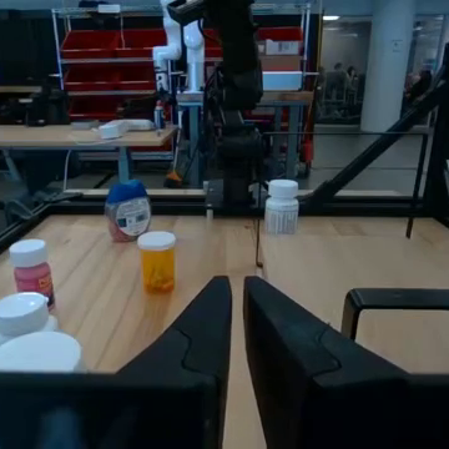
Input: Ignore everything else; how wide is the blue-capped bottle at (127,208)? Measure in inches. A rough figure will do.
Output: 3
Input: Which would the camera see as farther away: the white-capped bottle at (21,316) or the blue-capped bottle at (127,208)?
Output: blue-capped bottle
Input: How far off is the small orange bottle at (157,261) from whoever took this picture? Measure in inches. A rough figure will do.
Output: 19
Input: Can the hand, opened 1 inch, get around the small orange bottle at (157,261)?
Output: no
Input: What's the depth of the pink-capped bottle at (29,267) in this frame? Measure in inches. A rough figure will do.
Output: 17
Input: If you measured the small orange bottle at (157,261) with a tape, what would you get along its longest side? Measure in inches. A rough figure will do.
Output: 3
